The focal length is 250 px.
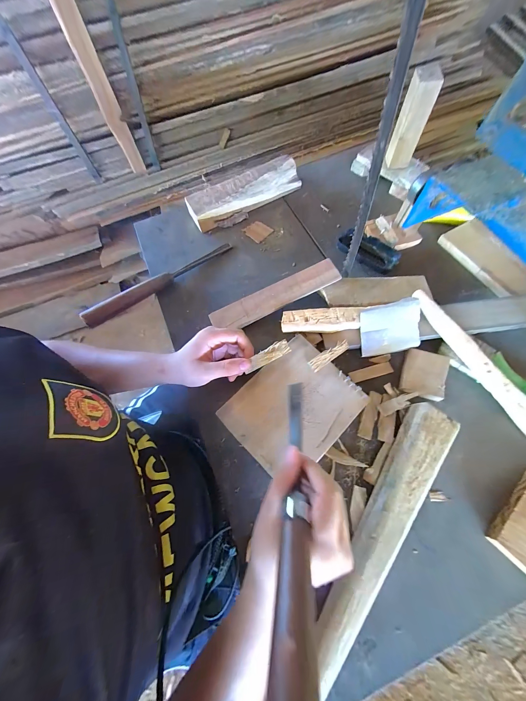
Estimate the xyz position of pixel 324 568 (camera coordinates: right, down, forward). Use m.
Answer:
(0.054, 0.190, 0.218)

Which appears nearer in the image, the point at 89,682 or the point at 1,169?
the point at 89,682

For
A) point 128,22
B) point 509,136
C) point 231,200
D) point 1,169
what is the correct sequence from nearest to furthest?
point 509,136 → point 231,200 → point 128,22 → point 1,169

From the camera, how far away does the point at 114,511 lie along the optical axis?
0.22 metres

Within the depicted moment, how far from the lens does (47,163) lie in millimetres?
1013

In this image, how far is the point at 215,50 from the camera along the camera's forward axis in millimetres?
950

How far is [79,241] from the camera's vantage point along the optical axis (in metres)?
1.22

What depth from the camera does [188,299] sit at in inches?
18.10

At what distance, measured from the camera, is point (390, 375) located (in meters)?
0.38

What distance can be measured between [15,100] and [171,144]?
52.8cm

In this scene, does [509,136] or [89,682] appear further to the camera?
[509,136]

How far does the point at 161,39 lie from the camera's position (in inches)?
35.81

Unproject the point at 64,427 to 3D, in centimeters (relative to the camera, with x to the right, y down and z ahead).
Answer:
(-16.9, 6.6, 21.4)

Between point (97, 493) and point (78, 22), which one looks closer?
point (97, 493)

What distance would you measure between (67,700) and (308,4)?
166.0 cm

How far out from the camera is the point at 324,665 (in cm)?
24.6

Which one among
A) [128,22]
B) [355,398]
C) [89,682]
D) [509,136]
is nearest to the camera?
[89,682]

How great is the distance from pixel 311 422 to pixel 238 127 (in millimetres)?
1326

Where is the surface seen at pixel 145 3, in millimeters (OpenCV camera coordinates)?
(-395, -1161, 837)

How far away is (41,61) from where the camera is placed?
88.3 cm

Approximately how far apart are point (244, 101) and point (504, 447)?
1437 millimetres

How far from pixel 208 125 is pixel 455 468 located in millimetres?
1442

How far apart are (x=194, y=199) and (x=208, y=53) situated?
3.072 ft
